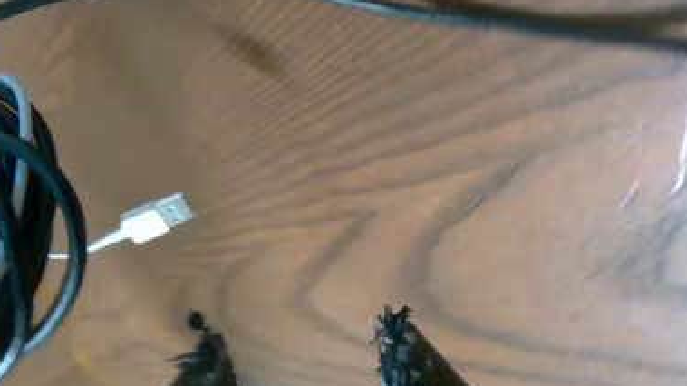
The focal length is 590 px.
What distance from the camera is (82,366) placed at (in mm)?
889

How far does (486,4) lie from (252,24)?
0.365 ft

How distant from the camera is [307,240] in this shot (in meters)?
0.296

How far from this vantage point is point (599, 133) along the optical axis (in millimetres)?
168

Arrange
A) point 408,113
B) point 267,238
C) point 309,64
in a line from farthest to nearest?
point 267,238 > point 309,64 > point 408,113

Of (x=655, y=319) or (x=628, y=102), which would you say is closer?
(x=628, y=102)

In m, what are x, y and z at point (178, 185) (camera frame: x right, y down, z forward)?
(-0.107, -0.005, 0.372)

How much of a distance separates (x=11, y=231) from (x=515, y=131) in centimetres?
14.4

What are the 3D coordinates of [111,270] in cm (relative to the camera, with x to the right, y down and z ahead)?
(-23.4, 7.9, 57.7)

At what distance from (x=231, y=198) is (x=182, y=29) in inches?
3.86

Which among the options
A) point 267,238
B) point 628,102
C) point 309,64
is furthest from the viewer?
point 267,238

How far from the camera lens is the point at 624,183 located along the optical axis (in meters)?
0.170

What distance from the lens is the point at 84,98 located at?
1.379ft

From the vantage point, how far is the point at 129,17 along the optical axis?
1.047ft

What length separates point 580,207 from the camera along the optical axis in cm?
18.2

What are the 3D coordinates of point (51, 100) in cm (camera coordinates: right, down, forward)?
(-24.8, -7.8, 47.5)

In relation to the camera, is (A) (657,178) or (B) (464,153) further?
(B) (464,153)

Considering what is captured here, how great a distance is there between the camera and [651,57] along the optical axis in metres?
0.149

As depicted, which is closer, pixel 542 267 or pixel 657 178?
pixel 657 178

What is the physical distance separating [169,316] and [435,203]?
355 mm

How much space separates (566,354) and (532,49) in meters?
0.108

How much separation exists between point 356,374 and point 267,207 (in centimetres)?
10.3

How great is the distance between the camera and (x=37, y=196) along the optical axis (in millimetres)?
140
